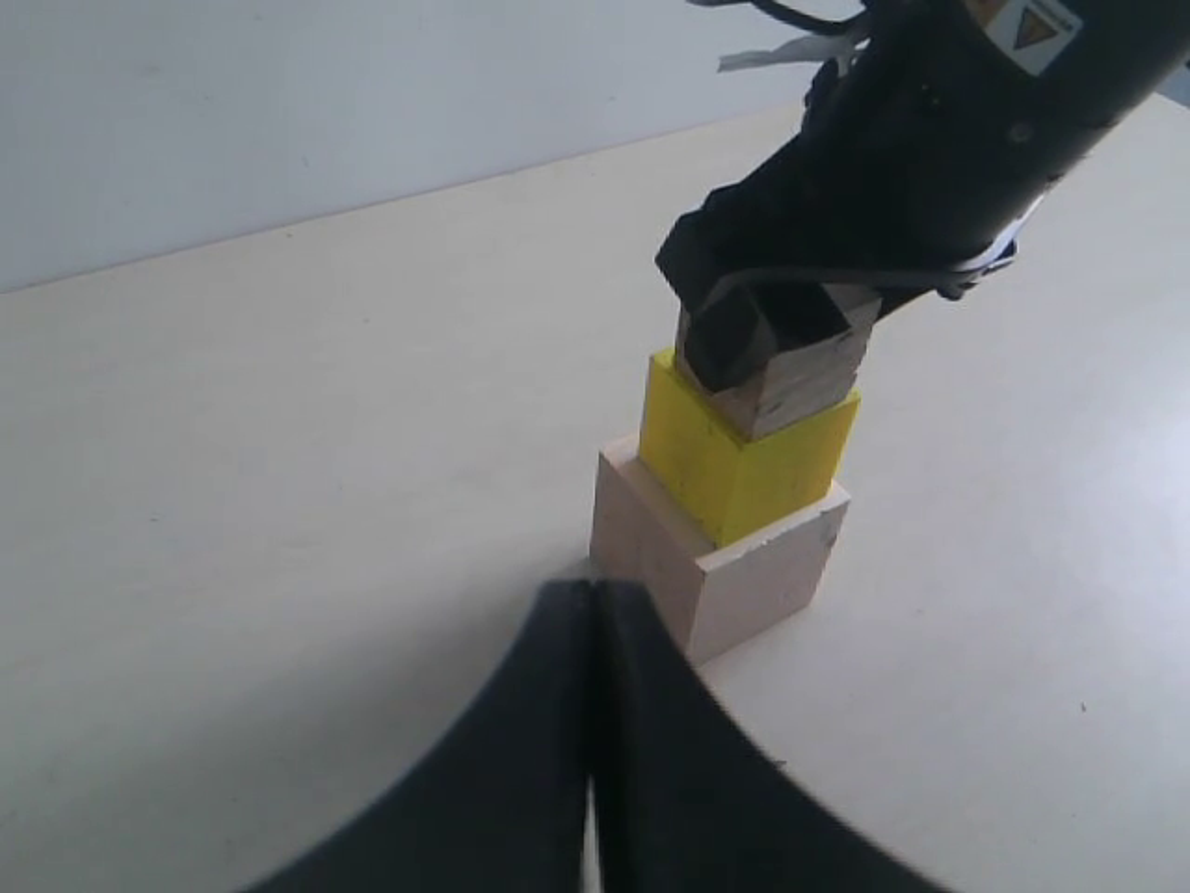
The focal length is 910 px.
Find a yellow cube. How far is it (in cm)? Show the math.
Location: (733, 484)
Edge pixels: (641, 436), (832, 478)
Apparent span = √((832 − 641)² + (478 − 436)²) = 196 px
Actual span ≈ 8.0 cm
Depth = focal length × actual span ÷ apparent span = 910 × 8.0 ÷ 196 = 37.1 cm
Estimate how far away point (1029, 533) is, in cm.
49.2
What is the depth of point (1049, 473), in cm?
52.5
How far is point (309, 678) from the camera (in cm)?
40.5
